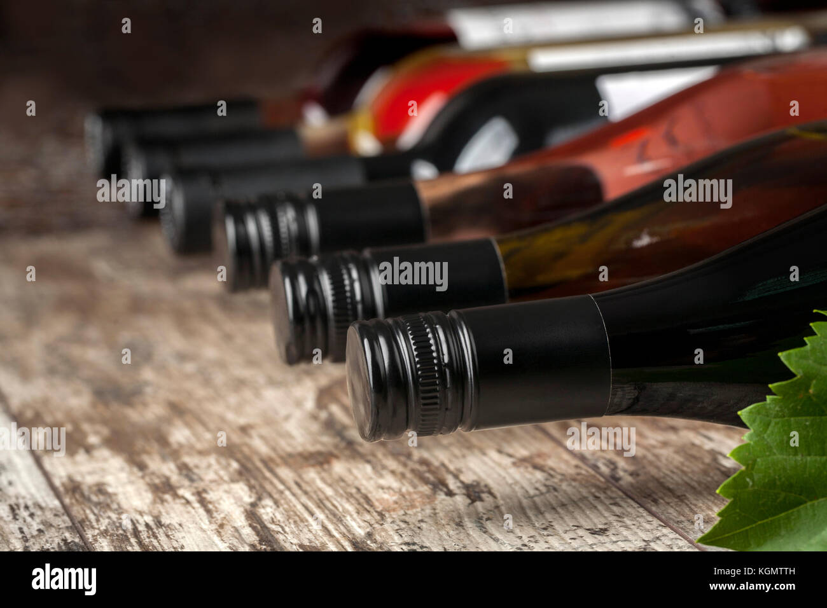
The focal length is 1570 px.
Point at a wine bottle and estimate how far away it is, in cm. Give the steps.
Location: (488, 117)
Edge pixels: (166, 222), (826, 13)
Size in the image = √((826 − 166)² + (222 − 13)²) = 692 px
True size ≈ 24.3 cm
Distance = focal length × true size ÷ size in the image = 1570 × 24.3 ÷ 692 = 55.1 cm
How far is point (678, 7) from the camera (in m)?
0.737
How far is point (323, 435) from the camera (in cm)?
44.5
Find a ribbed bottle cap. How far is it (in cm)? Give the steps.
Location: (406, 376)
Edge pixels: (391, 439), (421, 314)
Size in the image = √((421 − 391)² + (439 − 314)²) = 129 px
True size ≈ 3.0 cm
Distance = focal length × true size ÷ size in the image = 1570 × 3.0 ÷ 129 = 36.5 cm
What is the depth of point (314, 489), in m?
0.415
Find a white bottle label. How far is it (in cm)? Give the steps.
Location: (670, 48)
Edge pixels: (528, 60), (809, 38)
Size in the image = √((809 − 528)² + (60 − 38)²) = 282 px
True size ≈ 11.2 cm
Distance = focal length × true size ÷ size in the image = 1570 × 11.2 ÷ 282 = 62.4 cm
